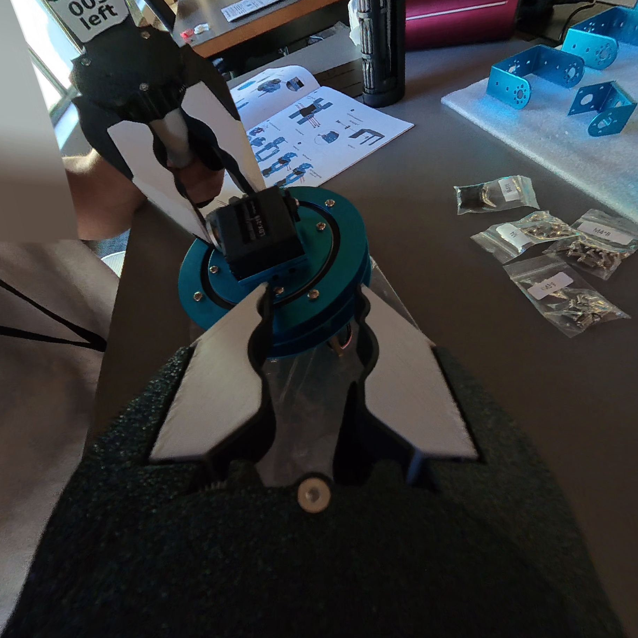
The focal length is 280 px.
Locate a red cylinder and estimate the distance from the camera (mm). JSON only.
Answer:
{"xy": [454, 15], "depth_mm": 374}

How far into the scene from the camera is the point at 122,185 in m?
0.35

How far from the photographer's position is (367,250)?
0.16 m

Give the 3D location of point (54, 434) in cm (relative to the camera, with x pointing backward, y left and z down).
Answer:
(-23.2, 21.7, 9.4)

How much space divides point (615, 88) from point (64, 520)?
42.3 cm

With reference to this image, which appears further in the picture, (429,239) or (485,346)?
(429,239)

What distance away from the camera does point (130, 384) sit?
240 millimetres

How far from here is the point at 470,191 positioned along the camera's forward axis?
0.25 m

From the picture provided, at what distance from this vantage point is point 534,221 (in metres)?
0.22

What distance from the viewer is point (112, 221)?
14.73 inches

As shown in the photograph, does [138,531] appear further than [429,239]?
No

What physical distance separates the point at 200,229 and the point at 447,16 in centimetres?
47.8

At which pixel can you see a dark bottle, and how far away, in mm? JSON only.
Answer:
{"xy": [381, 52], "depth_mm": 329}

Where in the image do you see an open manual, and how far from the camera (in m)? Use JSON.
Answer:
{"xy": [327, 125], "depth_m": 0.381}

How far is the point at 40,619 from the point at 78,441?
0.876ft

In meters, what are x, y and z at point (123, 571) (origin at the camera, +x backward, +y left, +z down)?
(-0.043, 0.030, 0.038)

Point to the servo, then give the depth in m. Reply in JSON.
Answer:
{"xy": [261, 233], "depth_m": 0.147}

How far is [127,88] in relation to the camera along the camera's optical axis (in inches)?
7.13

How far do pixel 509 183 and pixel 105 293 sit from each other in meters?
0.43

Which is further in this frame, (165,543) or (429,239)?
(429,239)

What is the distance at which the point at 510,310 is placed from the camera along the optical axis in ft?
0.63
